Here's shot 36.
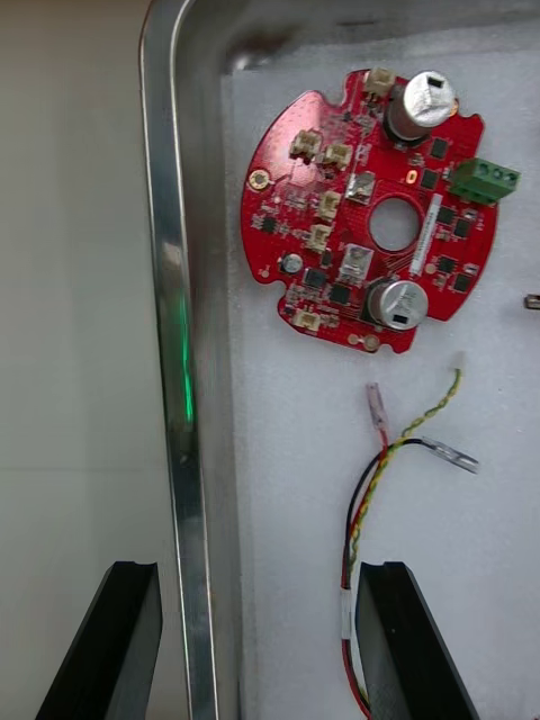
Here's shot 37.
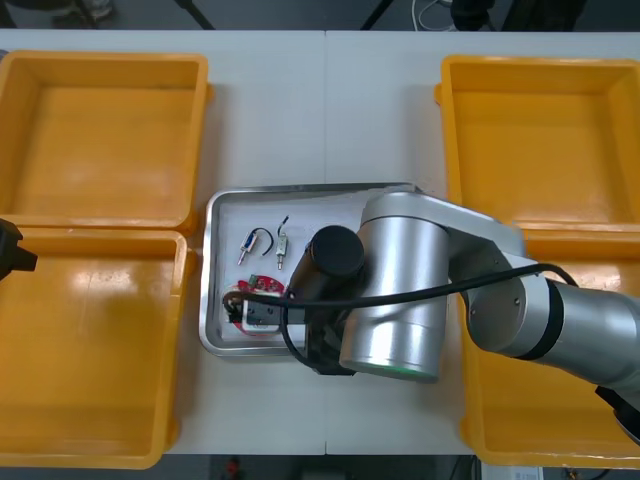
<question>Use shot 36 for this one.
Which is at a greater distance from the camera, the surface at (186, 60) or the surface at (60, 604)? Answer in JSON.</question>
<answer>{"answer": "surface at (60, 604)"}</answer>
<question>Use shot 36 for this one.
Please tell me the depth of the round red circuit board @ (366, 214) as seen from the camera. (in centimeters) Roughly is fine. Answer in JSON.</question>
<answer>{"answer_cm": 15}</answer>
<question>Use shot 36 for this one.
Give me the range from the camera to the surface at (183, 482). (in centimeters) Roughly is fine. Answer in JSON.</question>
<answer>{"answer_cm": 15}</answer>
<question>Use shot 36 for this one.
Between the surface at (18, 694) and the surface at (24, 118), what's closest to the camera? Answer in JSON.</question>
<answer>{"answer": "surface at (24, 118)"}</answer>
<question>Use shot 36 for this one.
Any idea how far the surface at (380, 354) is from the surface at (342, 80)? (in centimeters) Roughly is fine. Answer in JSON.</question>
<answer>{"answer_cm": 10}</answer>
